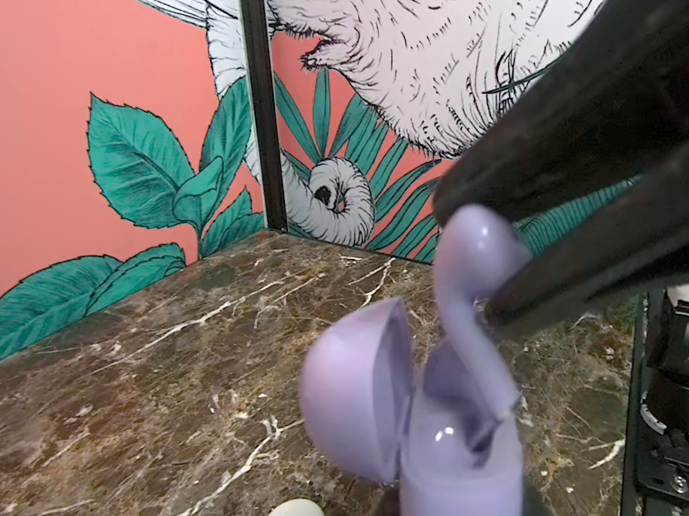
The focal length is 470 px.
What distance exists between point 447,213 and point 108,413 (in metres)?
0.583

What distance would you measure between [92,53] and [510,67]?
1.977 ft

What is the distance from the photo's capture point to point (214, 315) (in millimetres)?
737

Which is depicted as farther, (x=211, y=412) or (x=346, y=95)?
(x=346, y=95)

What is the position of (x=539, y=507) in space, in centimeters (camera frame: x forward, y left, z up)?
(8.1, -3.5, -4.2)

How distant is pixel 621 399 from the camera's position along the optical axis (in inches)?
19.15

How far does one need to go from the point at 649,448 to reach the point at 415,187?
1.897 feet

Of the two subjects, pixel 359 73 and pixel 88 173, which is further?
pixel 359 73

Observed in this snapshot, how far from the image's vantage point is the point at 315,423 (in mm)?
78

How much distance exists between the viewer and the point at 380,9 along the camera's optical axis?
806 mm

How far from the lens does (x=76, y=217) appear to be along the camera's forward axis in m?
0.782

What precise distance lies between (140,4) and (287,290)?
0.461 meters

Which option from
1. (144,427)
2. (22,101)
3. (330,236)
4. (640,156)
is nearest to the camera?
(640,156)

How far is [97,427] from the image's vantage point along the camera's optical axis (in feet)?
1.837

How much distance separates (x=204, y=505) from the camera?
45.6 cm

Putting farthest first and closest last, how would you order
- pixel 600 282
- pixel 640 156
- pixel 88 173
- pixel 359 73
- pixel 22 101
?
pixel 359 73 > pixel 88 173 > pixel 22 101 > pixel 640 156 > pixel 600 282

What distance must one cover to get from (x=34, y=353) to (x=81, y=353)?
0.056 metres

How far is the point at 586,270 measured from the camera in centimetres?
6.0

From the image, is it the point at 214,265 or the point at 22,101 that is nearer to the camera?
the point at 22,101

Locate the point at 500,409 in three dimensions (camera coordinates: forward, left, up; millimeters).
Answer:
(77, -26, -24)

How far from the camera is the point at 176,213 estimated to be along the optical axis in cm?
91.5

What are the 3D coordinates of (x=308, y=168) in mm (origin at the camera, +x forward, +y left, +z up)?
(1015, 62, 174)

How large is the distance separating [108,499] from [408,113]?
0.646m
